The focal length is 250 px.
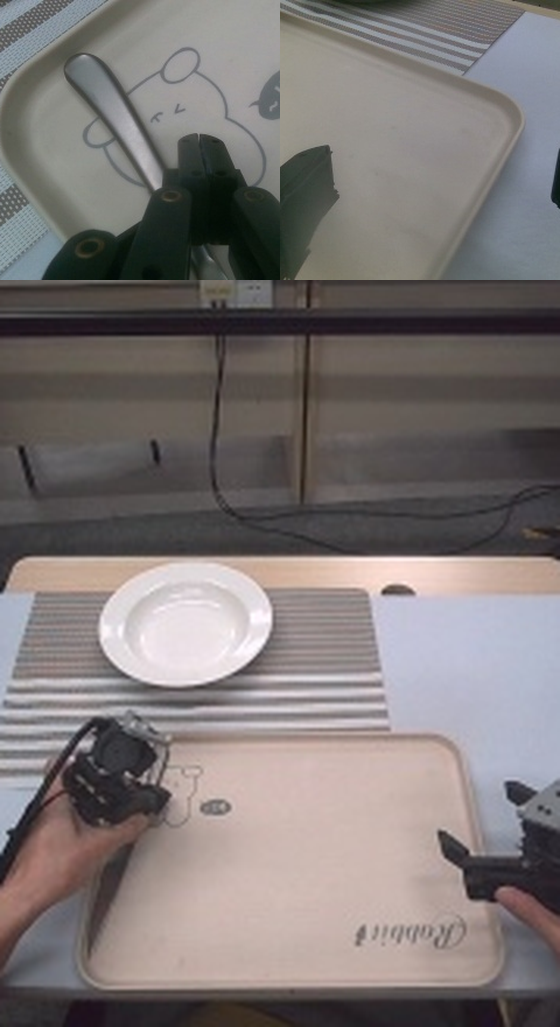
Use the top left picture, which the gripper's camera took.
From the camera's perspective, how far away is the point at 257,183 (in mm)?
106

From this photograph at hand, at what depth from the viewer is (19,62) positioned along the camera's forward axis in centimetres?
13.4

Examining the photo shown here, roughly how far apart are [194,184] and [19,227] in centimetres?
8.3

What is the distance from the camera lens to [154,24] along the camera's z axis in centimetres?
12.6

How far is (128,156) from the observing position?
11.4 centimetres

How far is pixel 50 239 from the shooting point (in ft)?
0.375

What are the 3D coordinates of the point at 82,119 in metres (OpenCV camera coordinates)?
(-0.026, -0.009, 0.121)

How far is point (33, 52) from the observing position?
13.4 centimetres

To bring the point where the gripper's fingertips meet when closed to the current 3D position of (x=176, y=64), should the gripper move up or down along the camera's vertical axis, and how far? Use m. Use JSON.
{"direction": "up", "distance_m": 0.044}

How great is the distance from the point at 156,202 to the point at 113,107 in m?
0.061

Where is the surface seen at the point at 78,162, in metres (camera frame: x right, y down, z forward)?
(-0.027, 0.010, 0.117)

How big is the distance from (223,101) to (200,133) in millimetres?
19

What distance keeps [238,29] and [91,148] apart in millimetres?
92

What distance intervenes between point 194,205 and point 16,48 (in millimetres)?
118

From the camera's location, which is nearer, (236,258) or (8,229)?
(236,258)

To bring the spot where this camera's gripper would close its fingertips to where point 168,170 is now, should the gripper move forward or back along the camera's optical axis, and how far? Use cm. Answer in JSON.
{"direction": "back", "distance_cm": 2.7}

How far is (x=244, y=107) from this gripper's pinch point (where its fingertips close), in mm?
33

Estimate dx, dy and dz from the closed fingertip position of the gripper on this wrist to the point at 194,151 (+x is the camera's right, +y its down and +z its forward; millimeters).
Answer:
(-6, -4, -26)

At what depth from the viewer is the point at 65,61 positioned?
12.3 cm

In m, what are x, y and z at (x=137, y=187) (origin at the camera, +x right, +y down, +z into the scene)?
(-0.001, 0.021, 0.112)

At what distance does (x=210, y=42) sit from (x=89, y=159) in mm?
80

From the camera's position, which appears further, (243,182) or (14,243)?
(14,243)

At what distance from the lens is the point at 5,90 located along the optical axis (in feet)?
0.379

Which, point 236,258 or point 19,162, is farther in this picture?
point 19,162

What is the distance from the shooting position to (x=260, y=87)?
4.50 inches
